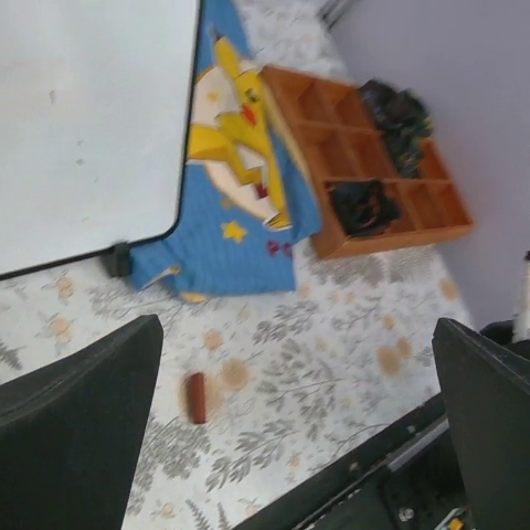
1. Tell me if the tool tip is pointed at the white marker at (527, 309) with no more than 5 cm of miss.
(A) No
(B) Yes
A
